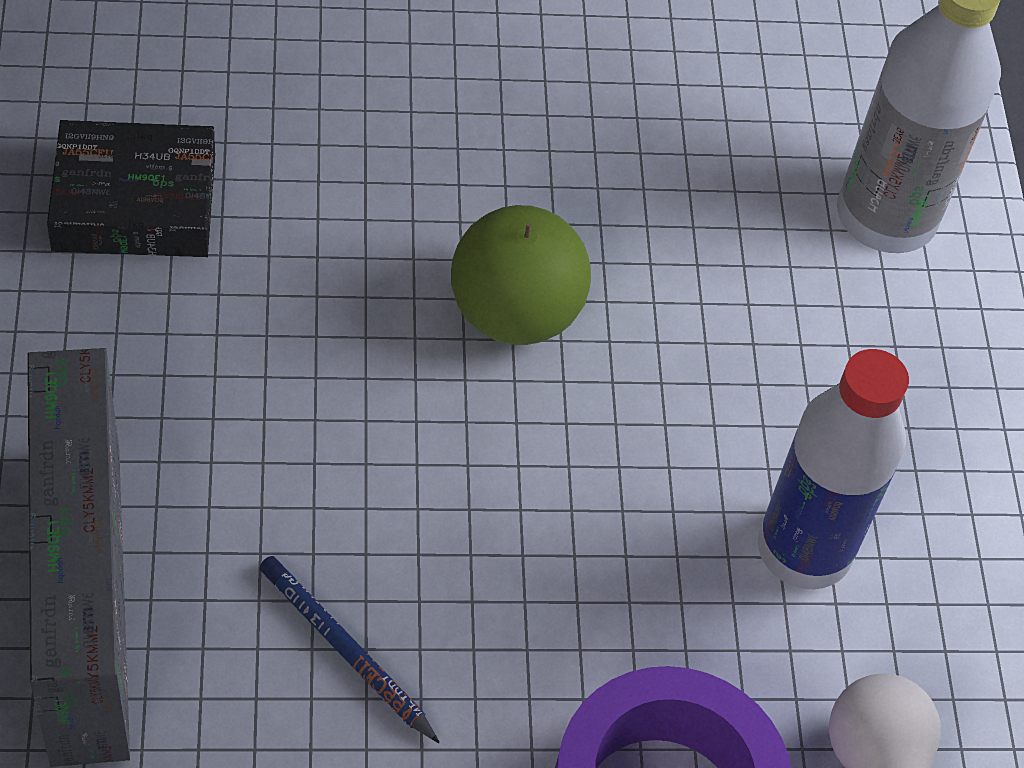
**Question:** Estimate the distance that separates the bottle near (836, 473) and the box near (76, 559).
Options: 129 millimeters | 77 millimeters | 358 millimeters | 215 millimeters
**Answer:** 358 millimeters

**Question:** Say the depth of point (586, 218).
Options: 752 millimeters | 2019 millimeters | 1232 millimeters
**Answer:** 1232 millimeters

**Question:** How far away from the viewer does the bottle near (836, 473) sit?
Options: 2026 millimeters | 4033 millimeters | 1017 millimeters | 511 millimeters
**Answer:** 1017 millimeters

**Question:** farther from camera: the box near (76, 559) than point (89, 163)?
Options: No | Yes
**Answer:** No

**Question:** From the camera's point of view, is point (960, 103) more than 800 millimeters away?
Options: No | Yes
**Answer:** Yes

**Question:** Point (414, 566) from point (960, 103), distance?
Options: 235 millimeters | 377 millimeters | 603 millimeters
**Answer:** 377 millimeters

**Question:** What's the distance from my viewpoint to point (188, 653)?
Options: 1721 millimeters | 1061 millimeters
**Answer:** 1061 millimeters

